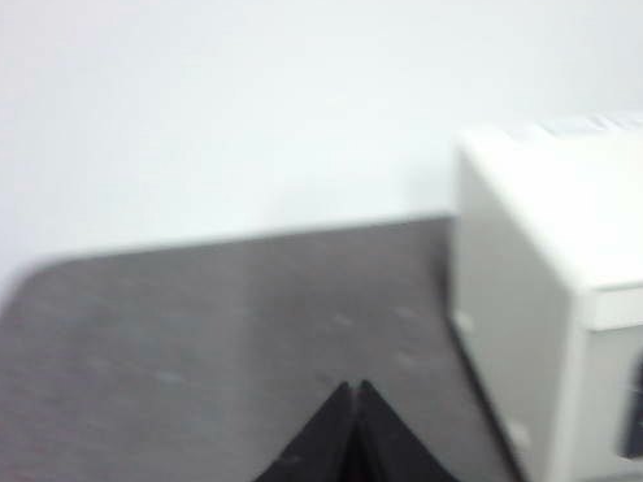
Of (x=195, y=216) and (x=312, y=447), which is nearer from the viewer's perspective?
(x=312, y=447)

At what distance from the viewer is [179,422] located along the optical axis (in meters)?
0.49

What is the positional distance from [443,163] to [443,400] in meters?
0.34

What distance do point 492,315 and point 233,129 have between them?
0.40 meters

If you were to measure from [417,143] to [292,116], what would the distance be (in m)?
0.15

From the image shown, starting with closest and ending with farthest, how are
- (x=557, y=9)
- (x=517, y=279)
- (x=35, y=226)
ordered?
(x=517, y=279)
(x=557, y=9)
(x=35, y=226)

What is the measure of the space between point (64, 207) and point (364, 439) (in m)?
0.70

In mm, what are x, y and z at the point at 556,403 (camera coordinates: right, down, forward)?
(129, 89, 315)

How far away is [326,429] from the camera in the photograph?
0.10 m

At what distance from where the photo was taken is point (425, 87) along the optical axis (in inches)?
26.79

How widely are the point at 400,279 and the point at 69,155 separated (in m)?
0.40

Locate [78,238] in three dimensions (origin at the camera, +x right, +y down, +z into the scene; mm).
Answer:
(-293, -3, 736)

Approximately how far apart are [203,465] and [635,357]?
0.32m

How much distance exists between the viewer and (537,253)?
12.21 inches

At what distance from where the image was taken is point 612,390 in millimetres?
309

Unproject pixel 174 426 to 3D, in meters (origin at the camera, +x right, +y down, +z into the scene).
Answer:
(-0.120, 0.153, 0.490)

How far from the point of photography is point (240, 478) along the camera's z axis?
43.8cm

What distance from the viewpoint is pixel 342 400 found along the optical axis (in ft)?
0.36

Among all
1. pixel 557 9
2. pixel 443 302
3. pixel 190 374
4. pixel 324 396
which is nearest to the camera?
pixel 324 396

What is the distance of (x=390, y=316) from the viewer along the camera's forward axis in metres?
0.59

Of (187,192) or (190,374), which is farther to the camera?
(187,192)

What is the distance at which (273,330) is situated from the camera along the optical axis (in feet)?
1.94
